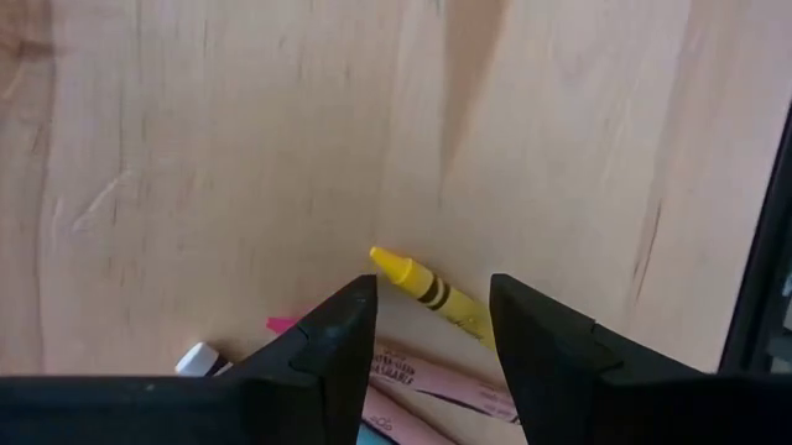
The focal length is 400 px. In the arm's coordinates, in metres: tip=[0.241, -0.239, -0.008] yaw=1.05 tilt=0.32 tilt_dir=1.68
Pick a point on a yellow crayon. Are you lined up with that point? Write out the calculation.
Yellow crayon: pixel (463, 310)
Going straight down, the gripper lands at: (430, 290)
Offset right in the image ≈ 0.011 m
Offset up in the image ≈ -0.007 m
Image right, in the arm's axes = (cos(yaw), sin(yaw)) = (cos(1.05), sin(1.05)) = (0.498, 0.867)
Image up, in the arm's axes = (-sin(yaw), cos(yaw)) = (-0.867, 0.498)
Move = offset right × image right + offset up × image up = 0.011 × (0.498, 0.867) + (-0.007) × (-0.867, 0.498) = (0.012, 0.006) m
Goal = tip + move = (0.241, -0.239) + (0.012, 0.006) = (0.253, -0.233) m
Length of the move = √(0.012² + 0.006²) = 0.013 m
Lined up (within 0.02 m)? 0.013 < 0.02, so yes
